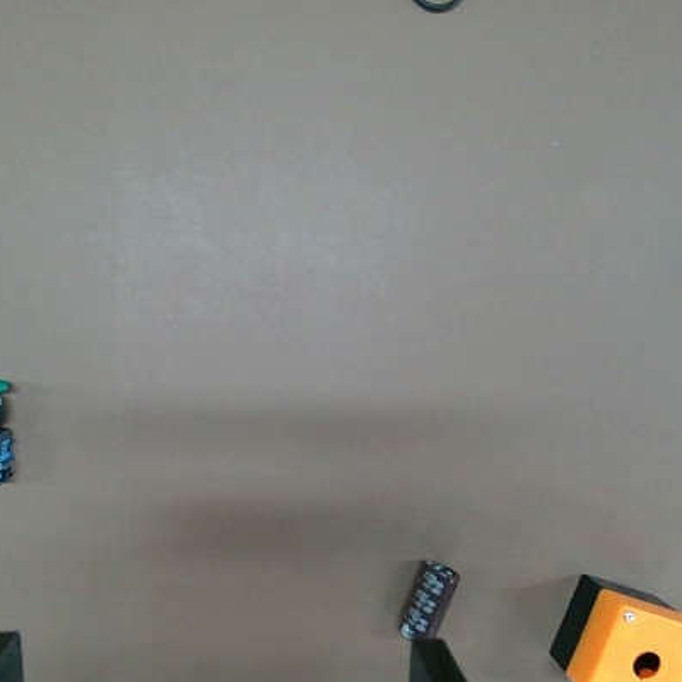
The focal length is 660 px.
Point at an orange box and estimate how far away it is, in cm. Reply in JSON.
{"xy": [631, 646], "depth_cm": 48.8}
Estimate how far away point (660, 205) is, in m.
0.498
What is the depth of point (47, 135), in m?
0.487
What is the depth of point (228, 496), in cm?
52.9
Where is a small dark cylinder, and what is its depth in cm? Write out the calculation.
Pixel: (429, 600)
Endpoints: (413, 639), (442, 563)
Apparent size = √((442 - 413)² + (639 - 563)²) = 81 px
True size ≈ 6.6 cm
Depth = focal length × true size / apparent size = 660 × 6.6 / 81 = 53.8 cm
